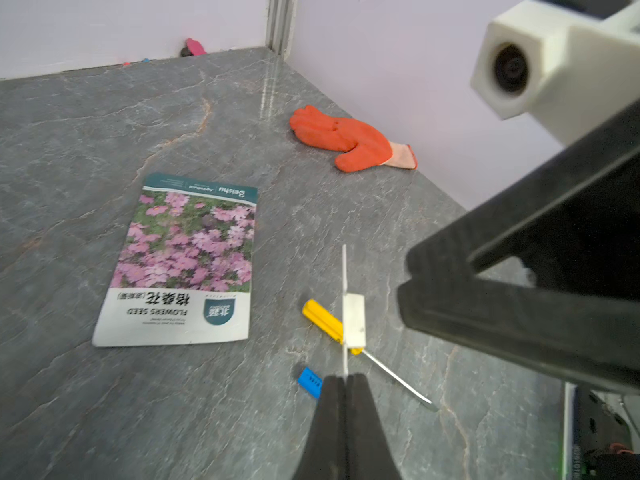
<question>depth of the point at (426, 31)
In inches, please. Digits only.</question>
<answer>16.1</answer>
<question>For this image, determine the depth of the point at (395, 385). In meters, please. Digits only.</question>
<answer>0.261</answer>
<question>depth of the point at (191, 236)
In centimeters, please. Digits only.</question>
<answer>27.5</answer>
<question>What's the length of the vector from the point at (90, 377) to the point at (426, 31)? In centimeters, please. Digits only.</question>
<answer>55.7</answer>
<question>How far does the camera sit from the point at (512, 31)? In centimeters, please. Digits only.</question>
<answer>8.5</answer>
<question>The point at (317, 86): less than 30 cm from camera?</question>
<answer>no</answer>
